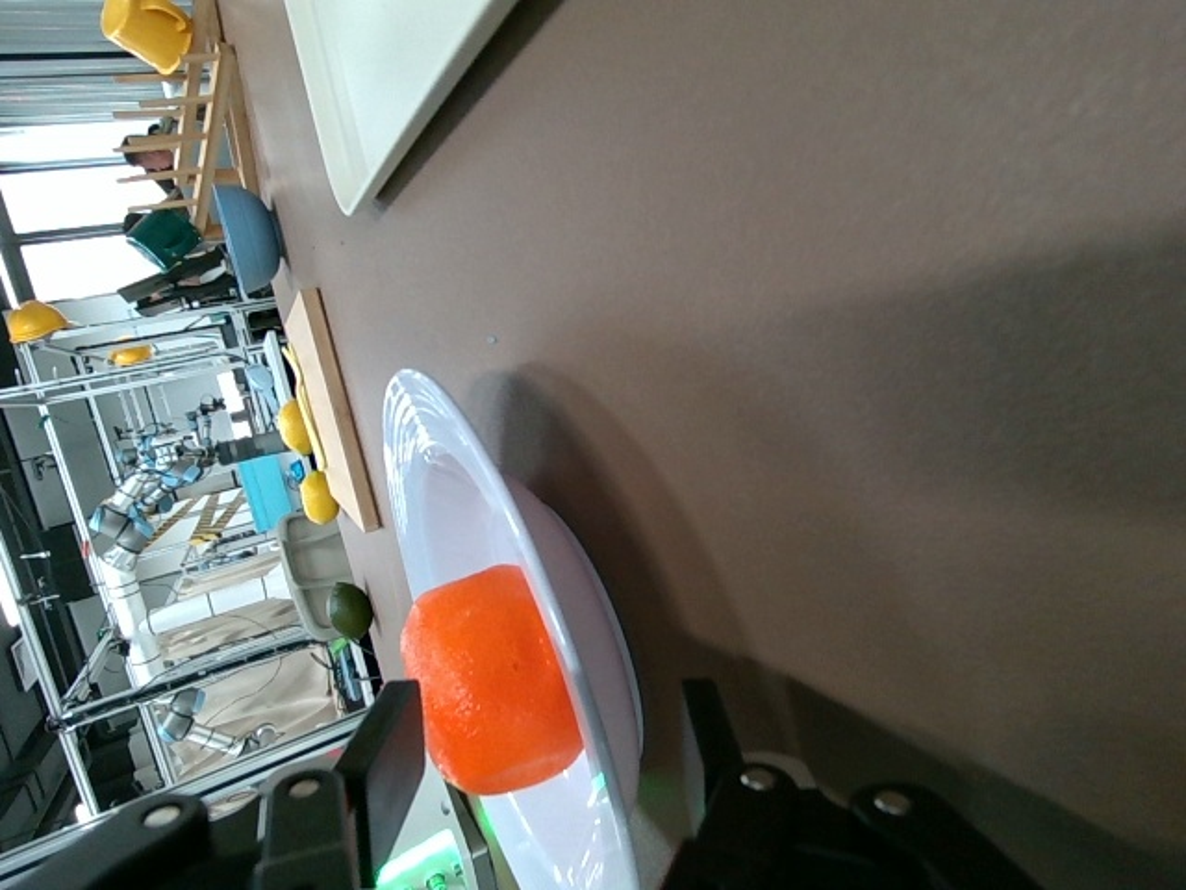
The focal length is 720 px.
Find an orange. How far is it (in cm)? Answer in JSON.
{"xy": [501, 722], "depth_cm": 21.1}
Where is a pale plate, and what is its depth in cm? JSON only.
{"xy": [380, 60], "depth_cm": 28.3}
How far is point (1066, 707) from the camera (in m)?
0.095
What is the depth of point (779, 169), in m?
0.117
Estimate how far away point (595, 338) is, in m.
0.190
